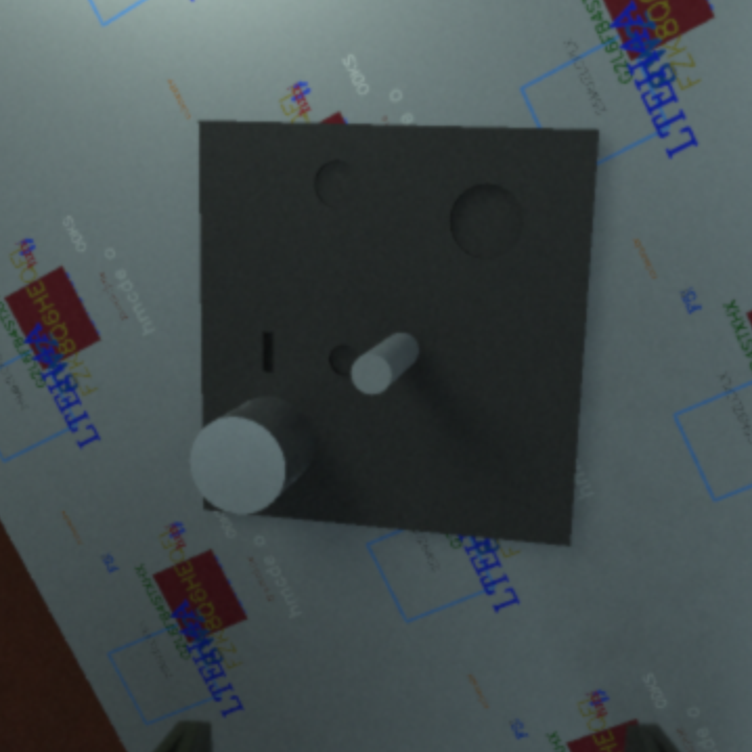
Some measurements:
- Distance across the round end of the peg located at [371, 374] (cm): 1.8 cm
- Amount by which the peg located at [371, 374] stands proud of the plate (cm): 6.6 cm
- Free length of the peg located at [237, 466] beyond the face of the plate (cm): 4.7 cm
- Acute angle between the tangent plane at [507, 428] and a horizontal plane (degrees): 0 deg
